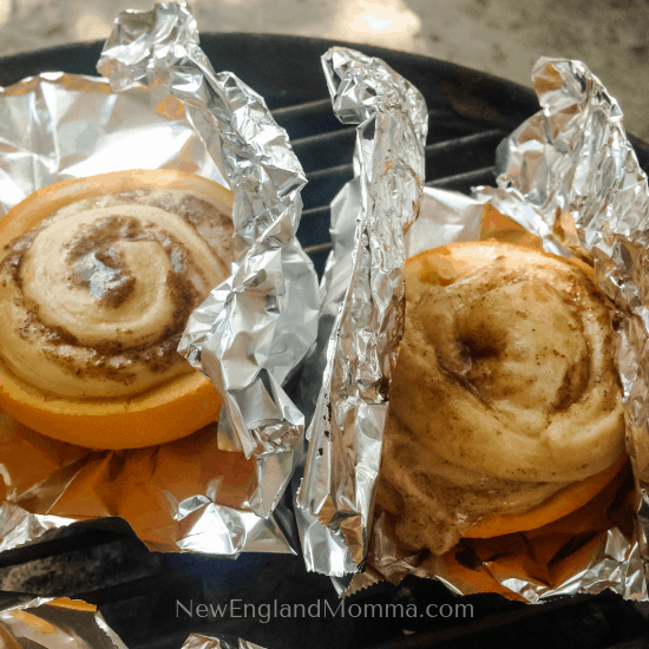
<question>Would the orange half at (448, 274) make it through a 20 cm-wide passage? True or false?</question>
<answer>true</answer>
<question>With the gripper opened to 10 cm, will the cinnamon roll at (498, 394) fit between the fingers? True or false?</question>
<answer>true</answer>
<question>Using depth, how far is the orange half at (448, 274) from the cinnamon roll at (498, 394) (centimeters)? Digits only.</question>
<answer>4.0</answer>
